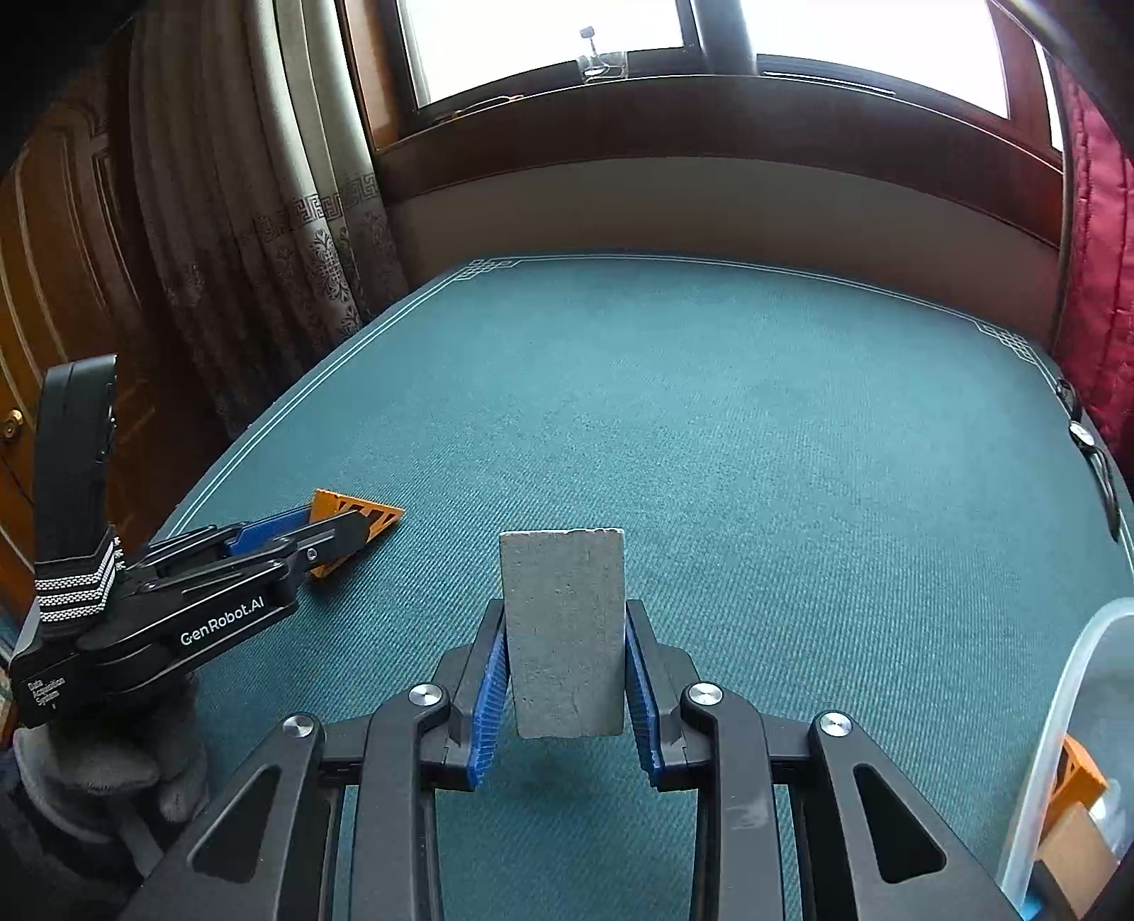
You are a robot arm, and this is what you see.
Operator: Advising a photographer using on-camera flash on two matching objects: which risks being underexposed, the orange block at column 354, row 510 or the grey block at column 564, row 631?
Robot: the orange block
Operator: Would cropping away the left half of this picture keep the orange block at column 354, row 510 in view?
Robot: no
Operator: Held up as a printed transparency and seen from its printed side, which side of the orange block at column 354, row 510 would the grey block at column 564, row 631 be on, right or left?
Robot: right
